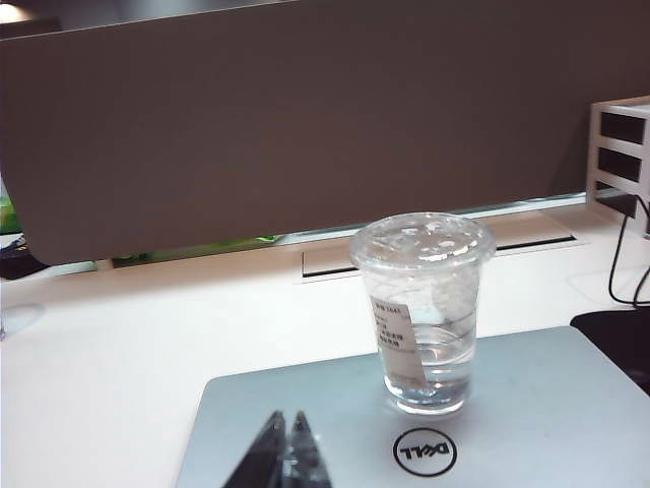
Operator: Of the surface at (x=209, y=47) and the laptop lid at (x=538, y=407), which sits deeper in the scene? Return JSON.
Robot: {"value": "surface at (x=209, y=47)"}
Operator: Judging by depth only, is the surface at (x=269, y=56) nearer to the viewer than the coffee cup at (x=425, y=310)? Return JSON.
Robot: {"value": false}
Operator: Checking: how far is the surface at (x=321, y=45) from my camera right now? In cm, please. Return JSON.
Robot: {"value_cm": 64.6}
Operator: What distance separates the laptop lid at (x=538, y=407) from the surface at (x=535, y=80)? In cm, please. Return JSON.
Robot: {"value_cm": 50.6}
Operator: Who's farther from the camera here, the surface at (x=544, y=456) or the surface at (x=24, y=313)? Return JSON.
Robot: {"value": "surface at (x=24, y=313)"}
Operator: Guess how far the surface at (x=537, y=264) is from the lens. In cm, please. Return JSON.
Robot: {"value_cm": 58.3}
